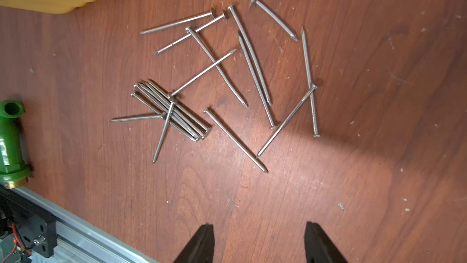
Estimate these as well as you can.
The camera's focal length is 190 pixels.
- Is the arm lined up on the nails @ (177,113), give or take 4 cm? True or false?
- False.
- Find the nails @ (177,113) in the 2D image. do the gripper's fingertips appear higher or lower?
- Lower.
